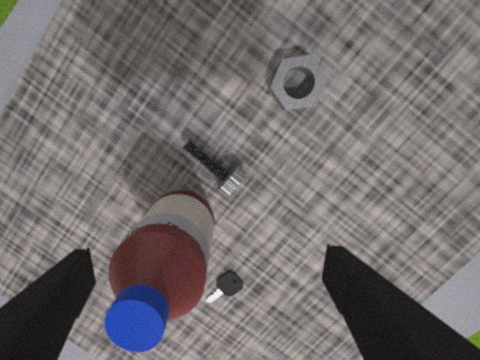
How big a vertical shift, in the gripper's frame, aims the gripper at the key?
Answer:
down: 14 cm
How big a vertical shift, in the gripper's frame, aims the gripper at the nut?
Answer:
up: 6 cm
How big a vertical shift, in the gripper's frame, aims the gripper at the bottle?
Answer:
down: 4 cm
